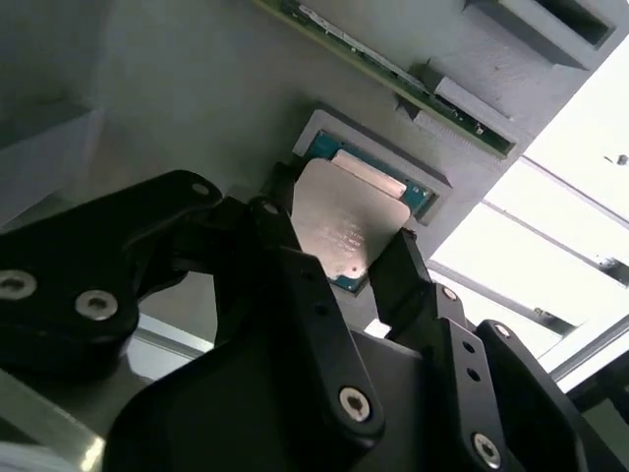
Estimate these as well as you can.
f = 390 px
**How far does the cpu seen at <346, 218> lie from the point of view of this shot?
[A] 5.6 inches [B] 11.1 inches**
A

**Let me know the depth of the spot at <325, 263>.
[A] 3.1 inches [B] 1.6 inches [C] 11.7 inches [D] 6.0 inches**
D

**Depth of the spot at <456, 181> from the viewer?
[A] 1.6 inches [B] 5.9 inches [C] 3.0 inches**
B

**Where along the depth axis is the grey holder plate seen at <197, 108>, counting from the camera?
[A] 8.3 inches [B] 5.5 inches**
B

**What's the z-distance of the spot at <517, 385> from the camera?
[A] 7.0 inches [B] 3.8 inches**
B

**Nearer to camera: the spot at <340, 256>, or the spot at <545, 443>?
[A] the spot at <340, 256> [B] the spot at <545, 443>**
B

